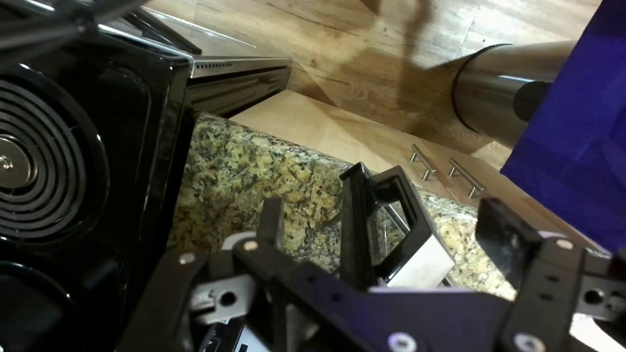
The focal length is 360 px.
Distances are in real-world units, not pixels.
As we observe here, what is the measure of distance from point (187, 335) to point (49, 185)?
0.430 m

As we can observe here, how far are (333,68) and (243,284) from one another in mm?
1186

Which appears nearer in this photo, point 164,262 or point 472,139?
point 164,262

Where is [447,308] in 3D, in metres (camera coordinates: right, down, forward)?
(0.033, 0.033, 0.090)

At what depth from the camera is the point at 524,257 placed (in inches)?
5.00

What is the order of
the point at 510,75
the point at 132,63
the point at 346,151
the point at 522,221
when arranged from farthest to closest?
the point at 510,75 → the point at 346,151 → the point at 132,63 → the point at 522,221

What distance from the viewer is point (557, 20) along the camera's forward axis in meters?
1.134

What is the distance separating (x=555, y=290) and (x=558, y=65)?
0.817 meters

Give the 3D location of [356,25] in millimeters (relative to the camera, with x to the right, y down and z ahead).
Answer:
(136, -498, 1177)

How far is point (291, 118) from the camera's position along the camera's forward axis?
0.762 m

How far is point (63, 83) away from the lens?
1.250ft

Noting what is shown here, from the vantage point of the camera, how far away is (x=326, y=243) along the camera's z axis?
0.482 meters

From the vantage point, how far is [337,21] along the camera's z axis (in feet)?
3.863

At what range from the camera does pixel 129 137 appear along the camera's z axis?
0.394 m

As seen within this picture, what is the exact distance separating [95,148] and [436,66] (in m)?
1.090

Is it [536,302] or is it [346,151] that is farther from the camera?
[346,151]

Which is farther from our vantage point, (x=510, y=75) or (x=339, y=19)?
(x=339, y=19)

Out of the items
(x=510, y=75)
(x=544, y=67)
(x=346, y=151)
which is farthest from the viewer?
(x=510, y=75)

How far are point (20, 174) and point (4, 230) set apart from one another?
8.4cm

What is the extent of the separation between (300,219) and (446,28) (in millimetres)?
983

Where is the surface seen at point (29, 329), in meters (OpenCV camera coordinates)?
(-0.333, 0.178, 0.419)

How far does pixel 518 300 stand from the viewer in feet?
0.268

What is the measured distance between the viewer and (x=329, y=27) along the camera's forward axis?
1184 millimetres
